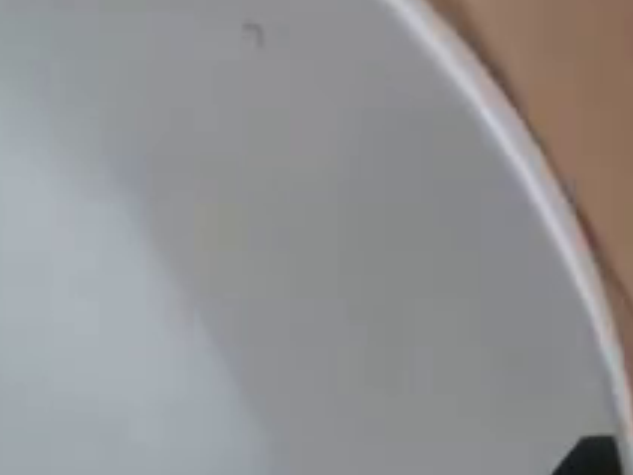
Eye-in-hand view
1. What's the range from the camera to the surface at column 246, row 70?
The distance between the lens and the surface at column 246, row 70 is 12.0 centimeters.
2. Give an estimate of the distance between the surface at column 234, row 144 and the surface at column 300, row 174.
The straight-line distance between the surface at column 234, row 144 and the surface at column 300, row 174 is 0.9 centimeters.
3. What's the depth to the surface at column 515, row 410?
The distance between the lens and the surface at column 515, row 410 is 11.4 centimeters.
